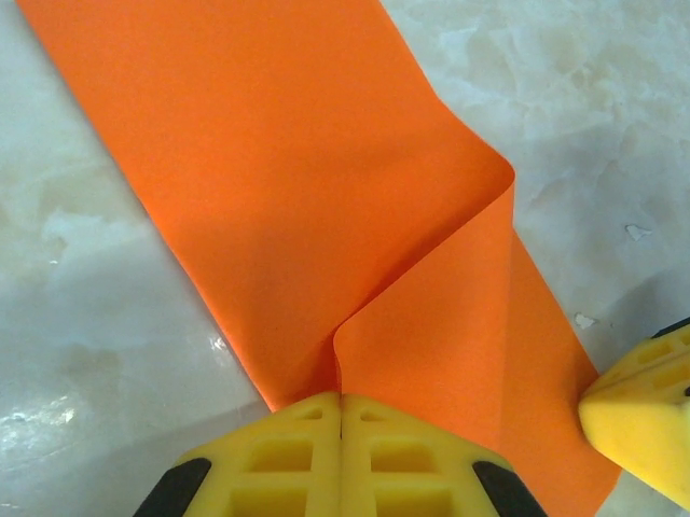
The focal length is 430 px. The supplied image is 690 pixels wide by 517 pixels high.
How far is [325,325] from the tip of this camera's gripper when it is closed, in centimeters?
2.2

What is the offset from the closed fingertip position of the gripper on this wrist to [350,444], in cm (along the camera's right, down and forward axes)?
(0.1, -0.4, -2.5)

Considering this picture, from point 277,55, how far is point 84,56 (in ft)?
0.154

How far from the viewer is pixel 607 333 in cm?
14.9

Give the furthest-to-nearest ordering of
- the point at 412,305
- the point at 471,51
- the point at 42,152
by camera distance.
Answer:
the point at 471,51 → the point at 412,305 → the point at 42,152

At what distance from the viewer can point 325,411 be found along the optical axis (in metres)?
0.082

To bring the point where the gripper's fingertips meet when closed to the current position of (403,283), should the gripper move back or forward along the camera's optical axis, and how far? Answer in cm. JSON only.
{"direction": "forward", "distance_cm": 1.9}

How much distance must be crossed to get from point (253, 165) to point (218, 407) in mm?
58

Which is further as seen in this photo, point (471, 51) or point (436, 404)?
point (471, 51)

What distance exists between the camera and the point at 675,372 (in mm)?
115

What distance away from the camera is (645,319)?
15.9cm

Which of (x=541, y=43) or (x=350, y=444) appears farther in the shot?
(x=541, y=43)

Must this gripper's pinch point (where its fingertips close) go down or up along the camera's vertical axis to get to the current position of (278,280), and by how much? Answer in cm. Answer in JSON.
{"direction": "up", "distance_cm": 3.0}

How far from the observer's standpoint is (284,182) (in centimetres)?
10.8

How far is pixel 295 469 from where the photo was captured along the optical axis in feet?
0.241

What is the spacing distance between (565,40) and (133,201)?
0.600ft

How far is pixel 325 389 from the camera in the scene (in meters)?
0.101

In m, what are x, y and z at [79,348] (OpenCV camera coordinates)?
(-0.053, 0.018, 0.086)

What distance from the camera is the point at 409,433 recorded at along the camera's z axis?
0.073 meters

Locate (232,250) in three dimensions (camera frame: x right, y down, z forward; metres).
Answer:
(-0.025, -0.003, 0.100)

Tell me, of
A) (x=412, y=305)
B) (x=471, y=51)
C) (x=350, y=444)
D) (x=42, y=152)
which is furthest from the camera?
(x=471, y=51)

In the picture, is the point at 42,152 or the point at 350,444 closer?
the point at 350,444

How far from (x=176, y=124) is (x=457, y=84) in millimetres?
96

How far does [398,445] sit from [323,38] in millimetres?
111

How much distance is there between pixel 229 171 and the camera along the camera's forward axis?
0.104 metres

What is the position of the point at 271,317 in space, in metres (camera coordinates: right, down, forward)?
(-0.016, 0.013, 0.100)
